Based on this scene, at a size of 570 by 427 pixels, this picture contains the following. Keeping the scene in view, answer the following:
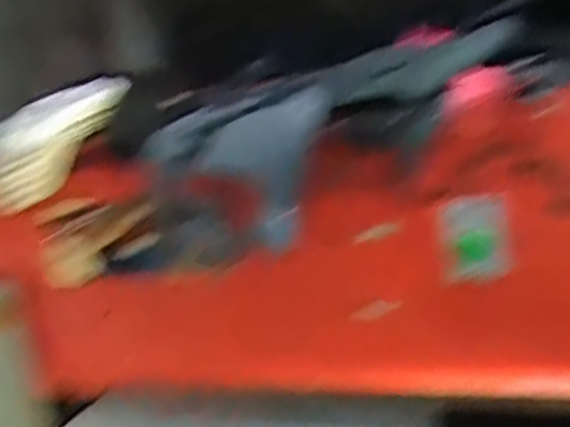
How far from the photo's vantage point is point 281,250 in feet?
3.021

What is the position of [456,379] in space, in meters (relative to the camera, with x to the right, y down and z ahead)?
(0.215, 0.208, 0.958)

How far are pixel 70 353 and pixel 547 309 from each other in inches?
25.17

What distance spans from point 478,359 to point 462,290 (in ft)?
0.412

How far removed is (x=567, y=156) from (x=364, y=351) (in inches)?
14.15

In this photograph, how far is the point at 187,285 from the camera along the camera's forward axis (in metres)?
1.009

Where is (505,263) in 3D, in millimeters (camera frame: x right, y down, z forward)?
(230, 52, 797)

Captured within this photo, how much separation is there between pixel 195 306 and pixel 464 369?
1.160ft

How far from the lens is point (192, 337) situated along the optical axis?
1.038 m

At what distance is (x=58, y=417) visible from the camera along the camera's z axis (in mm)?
1113

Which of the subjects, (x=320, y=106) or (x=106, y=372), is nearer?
(x=320, y=106)

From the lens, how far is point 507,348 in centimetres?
90.4

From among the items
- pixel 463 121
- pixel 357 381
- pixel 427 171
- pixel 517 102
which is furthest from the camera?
pixel 357 381

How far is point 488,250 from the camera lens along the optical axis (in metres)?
0.789

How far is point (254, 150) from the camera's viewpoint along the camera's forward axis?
87.4 centimetres

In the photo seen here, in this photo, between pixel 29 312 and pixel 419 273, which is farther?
pixel 29 312

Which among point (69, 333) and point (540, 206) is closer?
point (540, 206)

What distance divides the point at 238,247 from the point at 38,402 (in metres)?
0.402

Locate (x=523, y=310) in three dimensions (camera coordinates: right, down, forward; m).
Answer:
(0.267, 0.109, 0.852)

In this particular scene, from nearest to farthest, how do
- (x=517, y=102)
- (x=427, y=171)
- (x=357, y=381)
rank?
(x=517, y=102), (x=427, y=171), (x=357, y=381)

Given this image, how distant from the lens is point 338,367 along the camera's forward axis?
100.7 cm

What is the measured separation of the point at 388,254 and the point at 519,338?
0.192 m

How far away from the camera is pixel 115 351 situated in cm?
106.9
